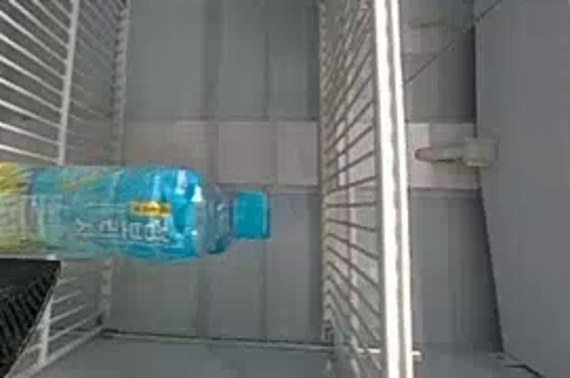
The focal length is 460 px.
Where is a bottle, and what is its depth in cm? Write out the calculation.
Location: (74, 213)
Edge pixels: (113, 252), (114, 166)
Apparent size = sqrt((114 - 113)^2 + (252 - 166)^2) = 86 px
Actual size ≈ 5.6 cm
Depth = focal length * actual size / apparent size = 460 * 5.6 / 86 = 30.0 cm
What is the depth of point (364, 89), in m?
0.331
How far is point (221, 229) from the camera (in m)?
0.309
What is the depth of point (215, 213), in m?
0.302
